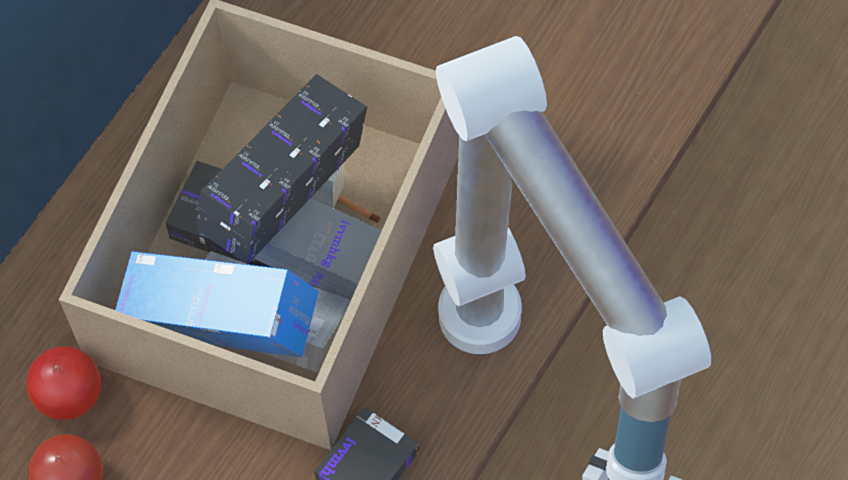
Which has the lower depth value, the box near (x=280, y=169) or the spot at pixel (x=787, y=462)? box near (x=280, y=169)
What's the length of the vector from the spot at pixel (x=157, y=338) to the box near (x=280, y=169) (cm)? 22
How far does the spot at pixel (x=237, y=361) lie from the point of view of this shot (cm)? 228
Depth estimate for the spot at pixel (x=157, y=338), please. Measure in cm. 230
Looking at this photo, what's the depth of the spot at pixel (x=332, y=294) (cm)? 246
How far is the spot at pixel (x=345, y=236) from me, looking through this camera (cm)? 242
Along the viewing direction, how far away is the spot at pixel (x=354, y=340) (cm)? 234
